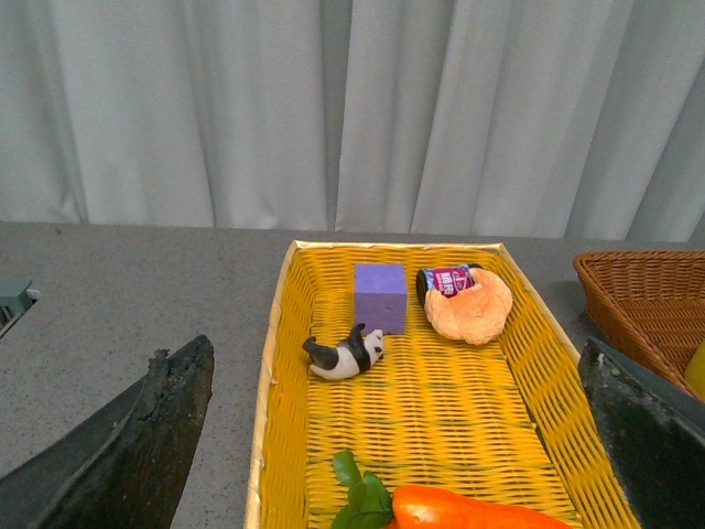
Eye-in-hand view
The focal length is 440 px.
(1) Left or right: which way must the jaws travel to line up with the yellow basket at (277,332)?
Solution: left
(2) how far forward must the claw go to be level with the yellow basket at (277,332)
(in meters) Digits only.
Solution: 0.253
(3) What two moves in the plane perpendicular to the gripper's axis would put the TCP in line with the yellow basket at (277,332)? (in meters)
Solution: left: 0.081, down: 0.191
